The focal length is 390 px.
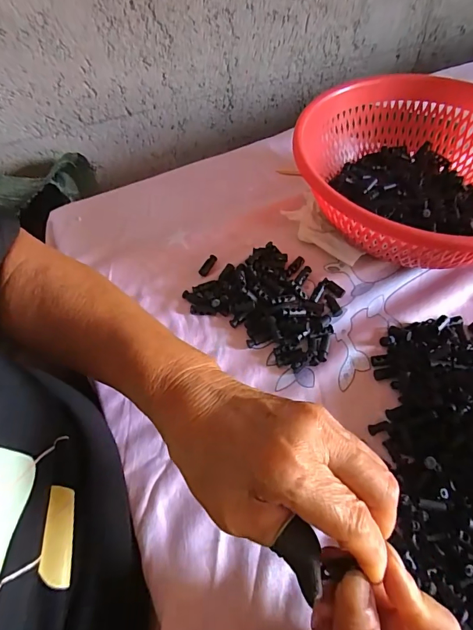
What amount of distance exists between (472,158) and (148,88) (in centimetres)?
52.4

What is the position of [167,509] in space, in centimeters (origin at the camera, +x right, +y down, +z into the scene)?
(-4.8, 13.9, 29.1)

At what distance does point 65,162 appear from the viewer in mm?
691

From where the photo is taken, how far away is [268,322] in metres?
0.361

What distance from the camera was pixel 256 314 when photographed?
1.206 feet

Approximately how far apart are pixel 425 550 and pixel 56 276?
315 mm

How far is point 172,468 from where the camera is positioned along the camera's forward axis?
30.9cm

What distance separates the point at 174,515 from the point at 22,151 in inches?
25.60

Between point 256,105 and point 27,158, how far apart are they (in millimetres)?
428

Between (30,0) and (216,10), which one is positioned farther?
(216,10)

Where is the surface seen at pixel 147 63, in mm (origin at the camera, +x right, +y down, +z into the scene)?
(-143, -411, 639)

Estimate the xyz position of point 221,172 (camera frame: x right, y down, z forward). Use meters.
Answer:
(-0.018, -0.183, 0.502)

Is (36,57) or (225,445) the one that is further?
(36,57)

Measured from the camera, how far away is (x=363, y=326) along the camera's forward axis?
36.1 centimetres

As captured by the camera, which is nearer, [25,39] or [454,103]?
[454,103]

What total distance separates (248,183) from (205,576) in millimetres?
398

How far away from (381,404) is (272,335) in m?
0.109

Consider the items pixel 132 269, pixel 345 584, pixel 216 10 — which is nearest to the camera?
pixel 345 584

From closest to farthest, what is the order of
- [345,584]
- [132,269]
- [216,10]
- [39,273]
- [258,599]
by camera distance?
[345,584], [258,599], [39,273], [132,269], [216,10]

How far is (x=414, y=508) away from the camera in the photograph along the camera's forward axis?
26.5 cm

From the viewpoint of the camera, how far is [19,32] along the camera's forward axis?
552 mm

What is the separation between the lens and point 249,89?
0.731m

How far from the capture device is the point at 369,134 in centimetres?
46.1
